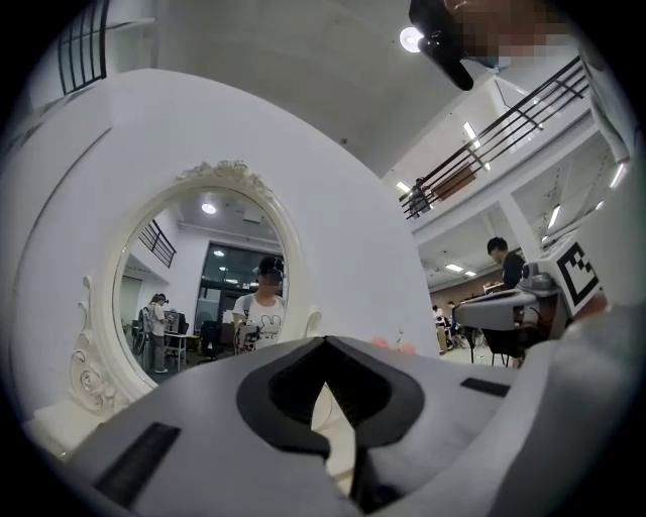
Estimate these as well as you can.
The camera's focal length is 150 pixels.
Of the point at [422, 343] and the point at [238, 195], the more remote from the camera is the point at [422, 343].
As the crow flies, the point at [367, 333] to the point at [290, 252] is 35.4 cm.
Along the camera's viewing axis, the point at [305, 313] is 35.9 cm out.
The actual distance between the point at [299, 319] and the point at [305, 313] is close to 2.1 cm.
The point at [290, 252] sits 41.4 cm from the camera.
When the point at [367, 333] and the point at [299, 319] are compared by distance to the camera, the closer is the point at [299, 319].
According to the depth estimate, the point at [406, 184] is 412.8 cm from the camera.
